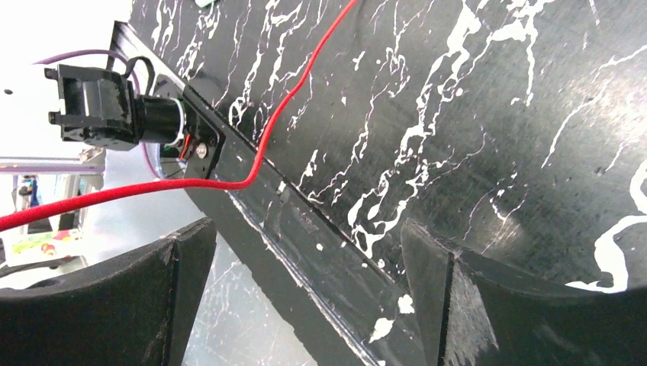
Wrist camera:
### Is the spot at pixel column 520, row 29 more remote from the camera than the spot at pixel column 115, row 239? True or false?
False.

### Along the viewing direction, how far away is the spot at pixel column 339, row 88? Give it in cm.
Approx. 29.1 cm.

### Give the depth of the spot at pixel column 595, row 261 relative to the camera. Give it in cm.
Approx. 18.2 cm.

### Depth estimate for the spot at pixel column 542, row 71, please. Give it in cm.
Approx. 19.5 cm.

### Which has more distance from the camera: the spot at pixel column 130, row 211 or the spot at pixel column 247, row 236?
The spot at pixel column 130, row 211.

### Work out how far the spot at pixel column 247, row 236 is from the spot at pixel column 520, row 29. Give it in cm.
Approx. 31.6 cm.

### What distance separates the spot at pixel column 595, row 261 from the spot at pixel column 130, row 211? Give it in cm.
Approx. 66.9 cm.

